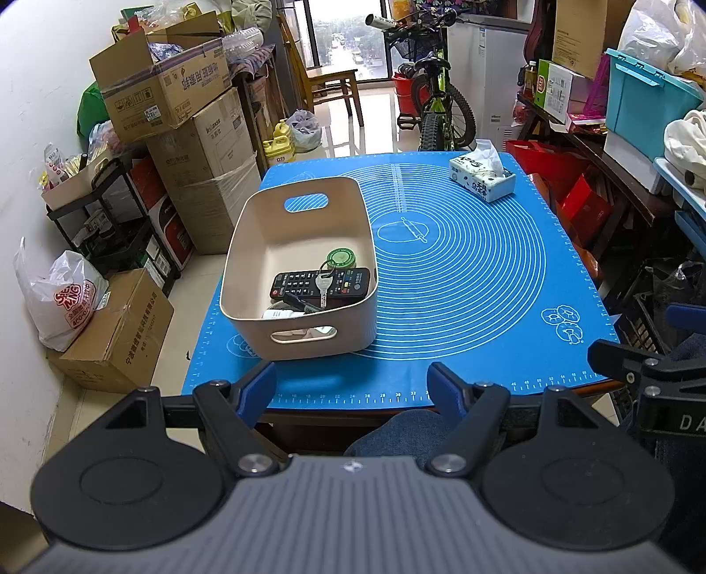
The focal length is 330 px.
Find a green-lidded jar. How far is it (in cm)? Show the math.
Position in the image: (341, 257)
Opposite edges: (326, 258), (355, 258)
Apparent size = 355 - 326 = 29 px
Real size ≈ 5.0 cm
Distance from the camera = focal length * real size / apparent size = 330 * 5.0 / 29 = 56.9 cm
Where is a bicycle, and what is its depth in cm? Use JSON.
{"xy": [435, 97], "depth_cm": 110.7}
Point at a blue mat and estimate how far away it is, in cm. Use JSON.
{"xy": [463, 274], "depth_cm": 53.3}
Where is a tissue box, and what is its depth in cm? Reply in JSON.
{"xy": [482, 175], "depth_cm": 64.2}
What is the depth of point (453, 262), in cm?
55.5
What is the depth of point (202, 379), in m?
0.45
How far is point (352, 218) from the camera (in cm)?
59.5
